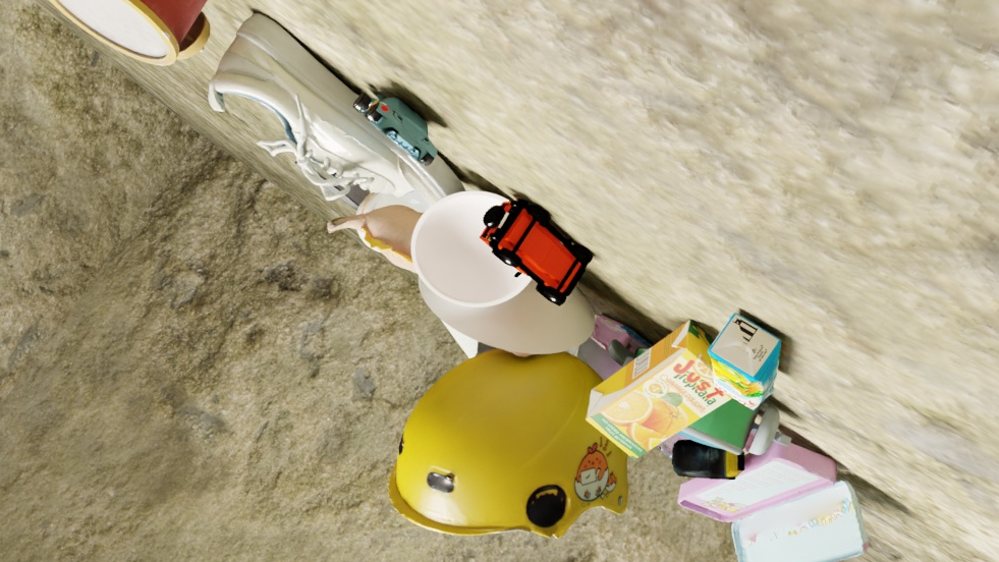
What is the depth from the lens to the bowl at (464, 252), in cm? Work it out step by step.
Edges: (419, 276), (529, 276)
True size across the view ≈ 9.7 cm
Size in the image = 529 − 419 = 110 px
Focal length ≈ 930 px
Depth = focal length × true size ÷ size in the image = 930 × 9.7 ÷ 110 = 82.0 cm
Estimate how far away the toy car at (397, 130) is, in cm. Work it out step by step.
Edges: (361, 93), (437, 156)
True size across the view ≈ 7.5 cm
Size in the image = √((437 − 361)² + (156 − 93)²) = 99 px
Depth = focal length × true size ÷ size in the image = 930 × 7.5 ÷ 99 = 70.5 cm
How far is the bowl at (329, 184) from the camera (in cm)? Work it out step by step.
Edges: (297, 158), (367, 181)
True size across the view ≈ 9.9 cm
Size in the image = √((367 − 297)² + (181 − 158)²) = 74 px
Depth = focal length × true size ÷ size in the image = 930 × 9.9 ÷ 74 = 124.4 cm
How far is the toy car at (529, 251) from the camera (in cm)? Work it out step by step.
Edges: (488, 209), (578, 283)
True size across the view ≈ 9.5 cm
Size in the image = √((578 − 488)² + (283 − 209)²) = 117 px
Depth = focal length × true size ÷ size in the image = 930 × 9.5 ÷ 117 = 75.5 cm
